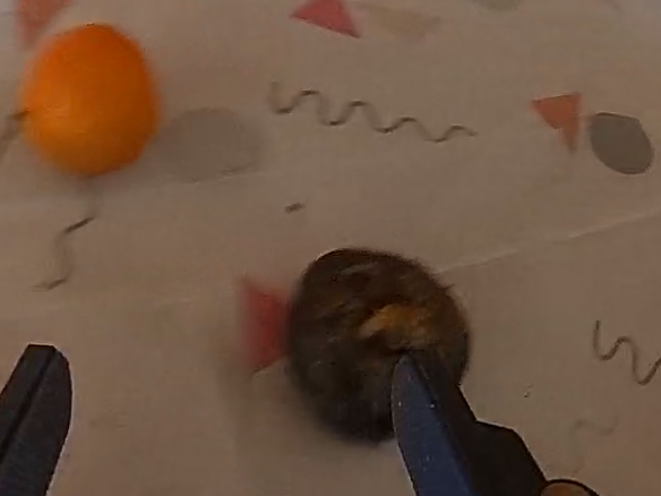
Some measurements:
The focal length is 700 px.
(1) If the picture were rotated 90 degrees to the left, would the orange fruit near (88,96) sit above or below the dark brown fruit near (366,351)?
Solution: below
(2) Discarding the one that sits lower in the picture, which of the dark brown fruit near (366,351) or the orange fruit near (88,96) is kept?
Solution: the orange fruit
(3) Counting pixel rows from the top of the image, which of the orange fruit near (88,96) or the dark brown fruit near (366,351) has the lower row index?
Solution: the orange fruit
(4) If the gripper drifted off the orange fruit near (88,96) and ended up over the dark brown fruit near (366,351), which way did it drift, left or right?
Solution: right
